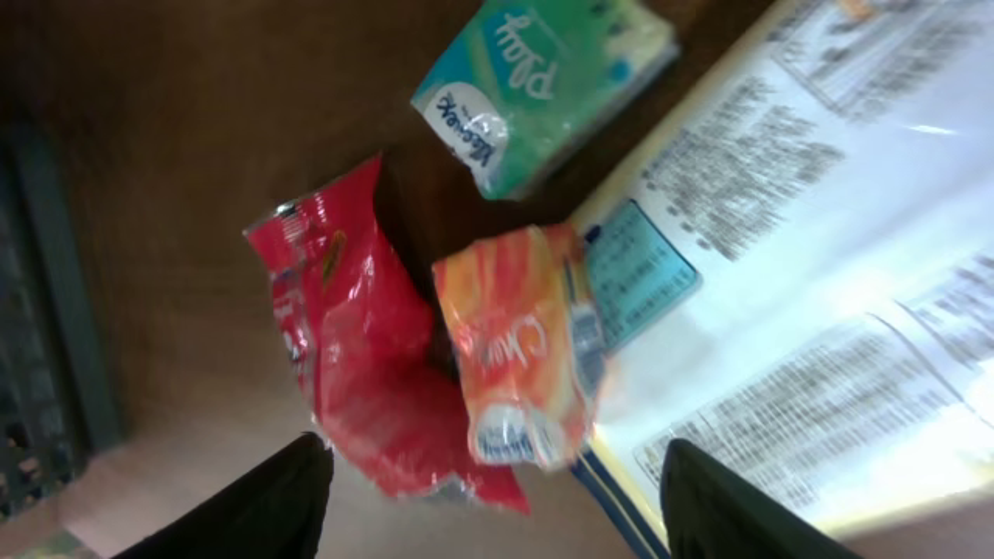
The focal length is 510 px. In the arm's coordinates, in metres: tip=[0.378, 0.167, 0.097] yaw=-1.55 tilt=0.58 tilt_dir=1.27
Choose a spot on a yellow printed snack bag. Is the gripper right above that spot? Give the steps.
Yellow printed snack bag: pixel (522, 323)
Going straight down, the gripper lands at: (627, 334)
Offset right in the picture ~ -0.025 m
Offset up in the picture ~ 0.007 m
Picture right, in the arm's axes = (cos(yaw), sin(yaw)) = (cos(-1.55), sin(-1.55)) = (0.021, -1.000)
Picture up, in the arm's axes = (-sin(yaw), cos(yaw)) = (1.000, 0.021)
Move = offset right * picture right + offset up * picture up = -0.025 * (0.021, -1.000) + 0.007 * (1.000, 0.021) = (0.006, 0.025) m
Target = tip + move = (0.378, 0.167) + (0.006, 0.025) = (0.384, 0.192) m
Length of the move = sqrt(0.006**2 + 0.025**2) = 0.026 m
Lined up (within 0.02 m)? 0.026 >= 0.02, so no
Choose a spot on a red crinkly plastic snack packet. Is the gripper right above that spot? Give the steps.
Red crinkly plastic snack packet: pixel (350, 309)
Going straight down, the gripper lands at: (627, 334)
Offset right in the picture ~ -0.100 m
Offset up in the picture ~ -0.003 m
Picture right, in the arm's axes = (cos(yaw), sin(yaw)) = (cos(-1.55), sin(-1.55)) = (0.021, -1.000)
Picture up, in the arm's axes = (-sin(yaw), cos(yaw)) = (1.000, 0.021)
Move = offset right * picture right + offset up * picture up = -0.100 * (0.021, -1.000) + (-0.003) * (1.000, 0.021) = (-0.005, 0.100) m
Target = tip + move = (0.378, 0.167) + (-0.005, 0.100) = (0.373, 0.267) m
Length of the move = sqrt((-0.005)**2 + 0.100**2) = 0.100 m
Lined up (within 0.02 m)? 0.100 >= 0.02, so no
